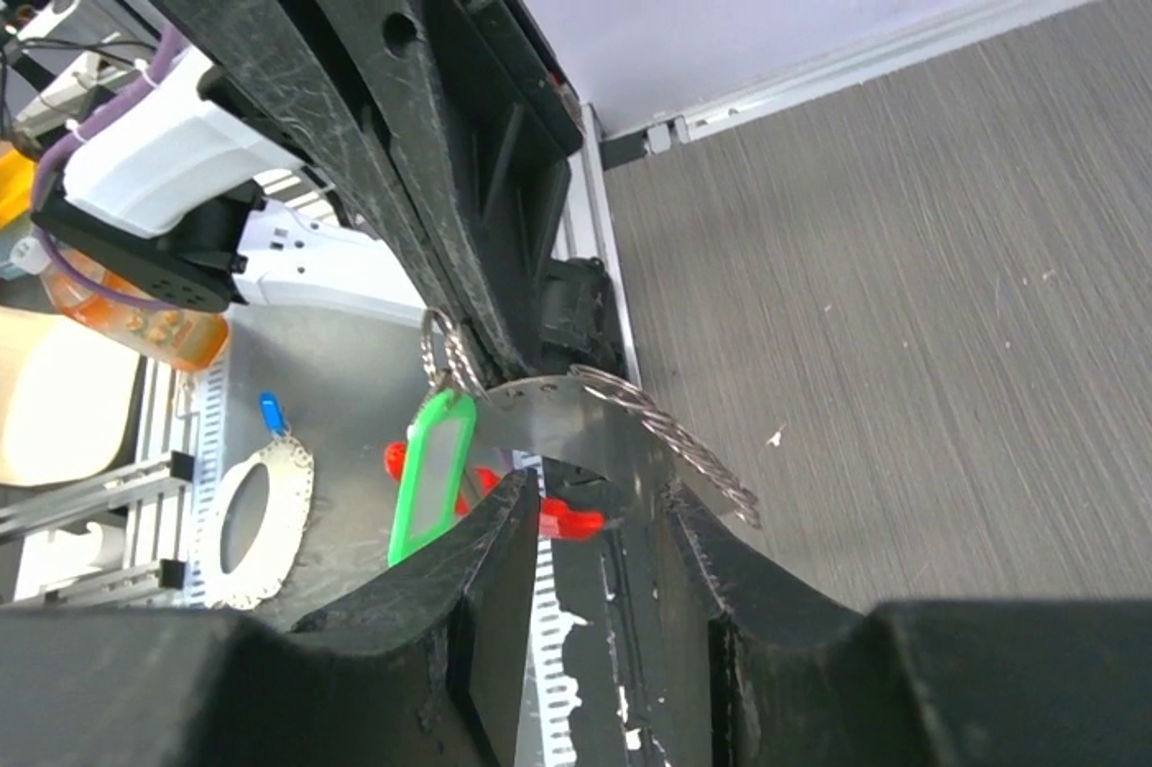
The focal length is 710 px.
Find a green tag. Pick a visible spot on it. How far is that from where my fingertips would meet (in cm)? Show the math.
Where the fingertips would meet: at (593, 489), depth ≈ 14.9 cm
Green tag: at (444, 426), depth ≈ 15.7 cm
Forward = object depth − fingertip depth = 15.7 − 14.9 = 0.8 cm
Right of the fingertips ≈ -3.3 cm
Down from the fingertips ≈ -1.3 cm
Total distance = √(forward² + right² + down²) = √(0.8² + (-3.3)² + (-1.3)²) = 3.6 cm
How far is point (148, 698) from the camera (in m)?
0.032
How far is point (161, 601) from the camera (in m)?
0.707
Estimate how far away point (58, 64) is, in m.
0.582
